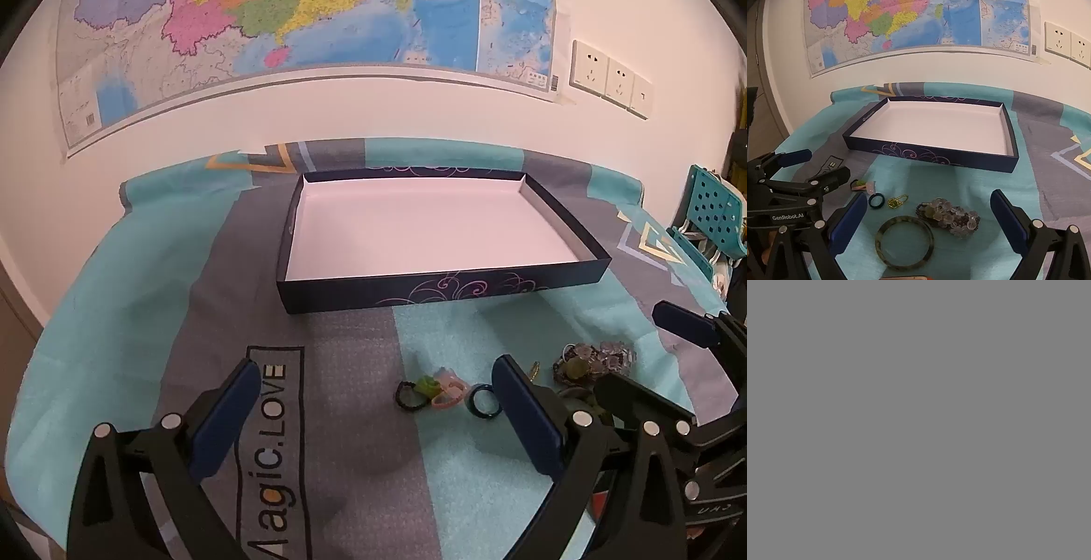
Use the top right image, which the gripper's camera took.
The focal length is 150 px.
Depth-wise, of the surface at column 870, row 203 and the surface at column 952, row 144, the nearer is the surface at column 870, row 203.
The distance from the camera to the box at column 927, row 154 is 21cm.
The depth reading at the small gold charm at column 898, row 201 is 17cm.
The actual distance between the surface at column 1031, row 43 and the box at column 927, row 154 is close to 39cm.
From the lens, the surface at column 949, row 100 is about 35cm away.
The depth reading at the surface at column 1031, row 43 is 25cm.
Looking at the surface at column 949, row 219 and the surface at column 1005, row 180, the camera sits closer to the surface at column 949, row 219.
